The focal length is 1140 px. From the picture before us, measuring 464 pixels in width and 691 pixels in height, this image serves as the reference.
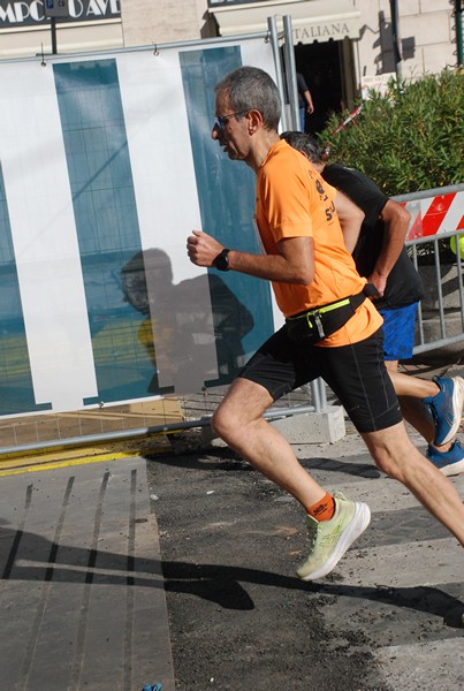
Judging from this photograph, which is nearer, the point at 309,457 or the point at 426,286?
the point at 309,457

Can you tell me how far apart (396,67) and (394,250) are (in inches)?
574

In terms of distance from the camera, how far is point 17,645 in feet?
14.0

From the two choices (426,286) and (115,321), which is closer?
(115,321)

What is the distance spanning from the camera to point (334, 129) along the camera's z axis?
989 cm

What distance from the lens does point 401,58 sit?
19547 millimetres

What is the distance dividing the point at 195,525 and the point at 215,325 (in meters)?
1.64

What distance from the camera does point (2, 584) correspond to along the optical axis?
4.96 m

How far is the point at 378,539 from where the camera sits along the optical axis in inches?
197

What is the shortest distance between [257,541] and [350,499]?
715mm

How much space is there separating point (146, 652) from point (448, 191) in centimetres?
416

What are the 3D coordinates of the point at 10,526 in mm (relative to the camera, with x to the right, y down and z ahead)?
(-1129, 926, 5809)

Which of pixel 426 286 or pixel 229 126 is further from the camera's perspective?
pixel 426 286

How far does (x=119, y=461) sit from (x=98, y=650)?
279 centimetres

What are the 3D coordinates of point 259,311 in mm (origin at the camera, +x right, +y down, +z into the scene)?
(167, -205, 6871)

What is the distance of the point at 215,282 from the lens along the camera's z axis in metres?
6.76

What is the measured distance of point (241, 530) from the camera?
534 cm

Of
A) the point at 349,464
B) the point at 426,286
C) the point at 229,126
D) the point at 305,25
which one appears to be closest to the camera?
the point at 229,126

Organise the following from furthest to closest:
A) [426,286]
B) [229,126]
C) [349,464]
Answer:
[426,286] > [349,464] > [229,126]

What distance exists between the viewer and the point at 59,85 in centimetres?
651

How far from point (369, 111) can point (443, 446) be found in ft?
14.5

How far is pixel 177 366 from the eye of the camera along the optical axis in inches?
269

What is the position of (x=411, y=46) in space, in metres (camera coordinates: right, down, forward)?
(3.17, -5.27, 20.05)
